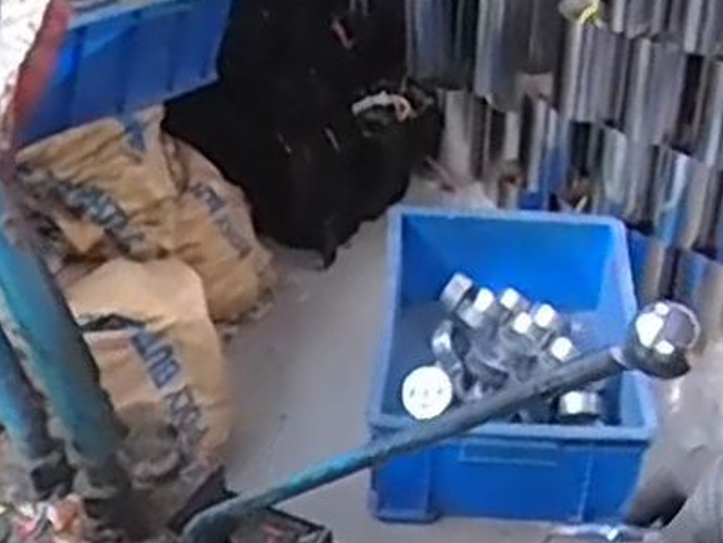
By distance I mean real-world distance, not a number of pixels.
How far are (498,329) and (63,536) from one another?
611mm

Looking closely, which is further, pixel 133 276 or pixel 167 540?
pixel 133 276

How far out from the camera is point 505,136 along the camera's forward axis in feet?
5.602

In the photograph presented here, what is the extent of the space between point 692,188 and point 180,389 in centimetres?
64.8

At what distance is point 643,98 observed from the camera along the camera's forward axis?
4.512 feet

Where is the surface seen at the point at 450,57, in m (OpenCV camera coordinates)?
(0.133, -0.316, 1.715)

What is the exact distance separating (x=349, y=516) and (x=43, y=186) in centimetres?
45.7

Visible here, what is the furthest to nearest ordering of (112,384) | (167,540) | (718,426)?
(718,426) > (112,384) > (167,540)

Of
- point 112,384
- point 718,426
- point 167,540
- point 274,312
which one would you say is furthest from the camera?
point 274,312

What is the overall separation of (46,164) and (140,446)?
48.1cm

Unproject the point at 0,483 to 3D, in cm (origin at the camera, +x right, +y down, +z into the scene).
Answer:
(-23.5, 13.9, 79.6)

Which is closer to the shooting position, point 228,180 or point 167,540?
point 167,540

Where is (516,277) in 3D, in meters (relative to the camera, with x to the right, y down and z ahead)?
(0.199, 0.008, 1.478)

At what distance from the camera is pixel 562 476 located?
3.916 ft

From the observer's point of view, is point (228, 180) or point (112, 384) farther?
point (228, 180)

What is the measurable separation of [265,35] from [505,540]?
732 mm

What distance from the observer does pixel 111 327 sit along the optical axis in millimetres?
1197

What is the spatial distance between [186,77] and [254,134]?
0.164 metres

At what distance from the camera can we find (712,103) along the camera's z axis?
1.328 m

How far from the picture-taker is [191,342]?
1.245m

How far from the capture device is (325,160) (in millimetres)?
1623

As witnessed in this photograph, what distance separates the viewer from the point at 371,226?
5.515 ft

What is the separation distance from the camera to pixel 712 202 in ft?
4.550
